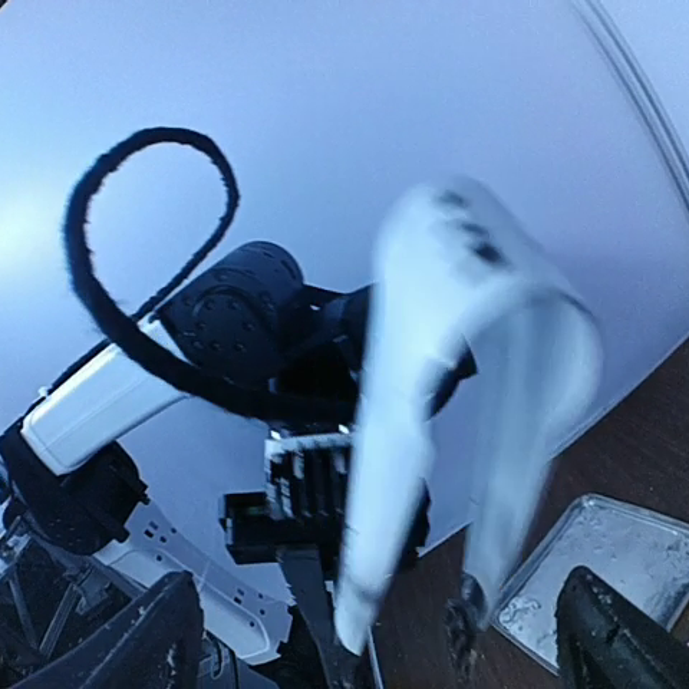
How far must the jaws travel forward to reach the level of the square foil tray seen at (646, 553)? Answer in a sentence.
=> Looking down the gripper's axis, the fingertips are behind the square foil tray seen at (646, 553) by 0.217 m.
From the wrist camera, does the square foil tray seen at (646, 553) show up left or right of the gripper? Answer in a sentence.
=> The square foil tray seen at (646, 553) lies to the gripper's right.
